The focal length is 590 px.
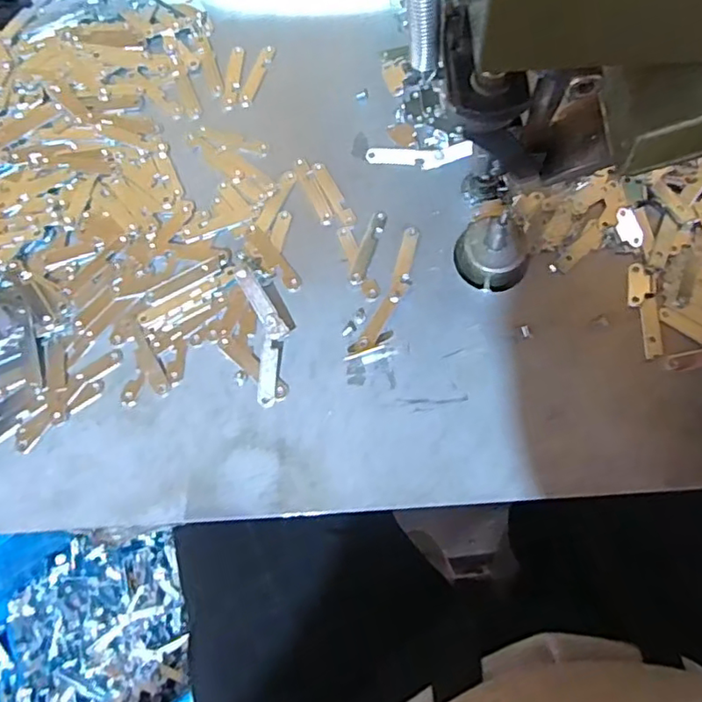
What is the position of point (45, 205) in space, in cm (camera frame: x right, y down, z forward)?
(-20.1, -9.9, 40.2)

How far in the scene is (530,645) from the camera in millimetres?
398

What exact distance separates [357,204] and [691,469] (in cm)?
26.1

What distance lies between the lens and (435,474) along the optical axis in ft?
1.150

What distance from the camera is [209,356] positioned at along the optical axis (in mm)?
376

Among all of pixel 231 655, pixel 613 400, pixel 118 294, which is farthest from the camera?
pixel 231 655

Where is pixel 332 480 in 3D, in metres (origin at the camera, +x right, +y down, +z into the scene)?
(-0.009, 0.072, 0.357)

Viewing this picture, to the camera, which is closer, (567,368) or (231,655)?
(567,368)

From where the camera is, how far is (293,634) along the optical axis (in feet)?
1.562

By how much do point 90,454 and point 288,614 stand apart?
202mm

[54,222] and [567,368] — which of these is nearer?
[567,368]

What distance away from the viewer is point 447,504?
34.6 centimetres

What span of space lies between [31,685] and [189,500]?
75.2 cm

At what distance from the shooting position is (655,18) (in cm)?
13.2

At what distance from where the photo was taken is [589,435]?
0.348 metres

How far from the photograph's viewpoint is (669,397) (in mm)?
346

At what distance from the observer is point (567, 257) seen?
1.213ft

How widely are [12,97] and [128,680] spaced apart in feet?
2.488

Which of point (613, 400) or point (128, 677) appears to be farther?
point (128, 677)

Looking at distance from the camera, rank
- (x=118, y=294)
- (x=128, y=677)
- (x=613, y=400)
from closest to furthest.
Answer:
(x=613, y=400) → (x=118, y=294) → (x=128, y=677)

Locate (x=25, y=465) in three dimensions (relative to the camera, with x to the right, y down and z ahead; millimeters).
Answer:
(-187, 63, 375)

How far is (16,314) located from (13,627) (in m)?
0.728

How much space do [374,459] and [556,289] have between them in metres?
0.155
